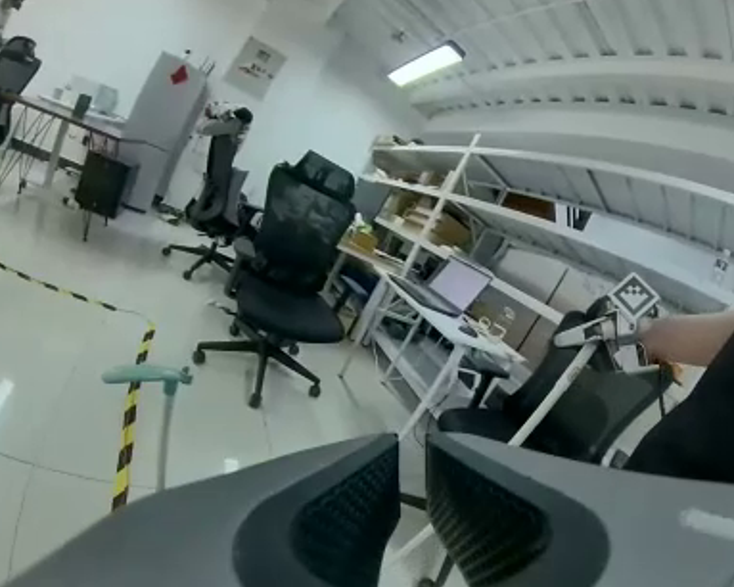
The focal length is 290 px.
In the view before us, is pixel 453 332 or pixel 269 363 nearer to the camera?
pixel 453 332

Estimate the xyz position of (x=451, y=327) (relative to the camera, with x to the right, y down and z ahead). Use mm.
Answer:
(346, 139, 1151)

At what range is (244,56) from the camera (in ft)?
8.54

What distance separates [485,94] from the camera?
9.282 ft

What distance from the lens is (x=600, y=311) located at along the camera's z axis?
981mm

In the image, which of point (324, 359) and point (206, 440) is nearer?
point (206, 440)

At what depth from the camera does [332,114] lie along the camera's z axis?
3.29 metres

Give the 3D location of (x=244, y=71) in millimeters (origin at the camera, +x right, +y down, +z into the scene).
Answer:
(-1411, -2428, 2678)

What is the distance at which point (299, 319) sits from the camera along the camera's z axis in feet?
4.15

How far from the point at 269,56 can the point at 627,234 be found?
4980mm

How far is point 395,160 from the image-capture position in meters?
3.61

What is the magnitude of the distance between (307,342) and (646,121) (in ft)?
9.21

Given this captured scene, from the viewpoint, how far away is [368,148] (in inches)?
144.93

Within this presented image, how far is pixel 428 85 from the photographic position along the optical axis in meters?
3.33

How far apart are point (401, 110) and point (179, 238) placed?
325.0cm

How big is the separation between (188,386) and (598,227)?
5182 millimetres

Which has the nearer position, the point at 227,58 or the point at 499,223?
the point at 499,223
